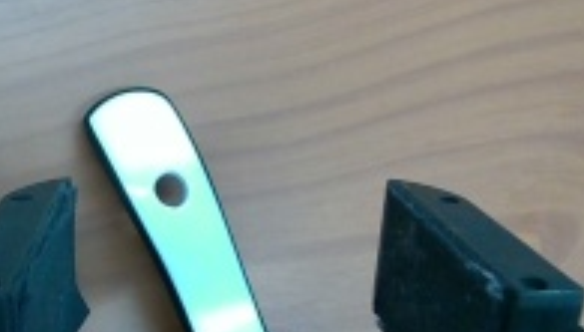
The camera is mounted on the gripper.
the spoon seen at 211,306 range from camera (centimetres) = 11.2
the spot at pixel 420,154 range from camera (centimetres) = 16.2
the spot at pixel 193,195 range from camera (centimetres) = 11.7
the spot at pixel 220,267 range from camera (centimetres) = 11.1
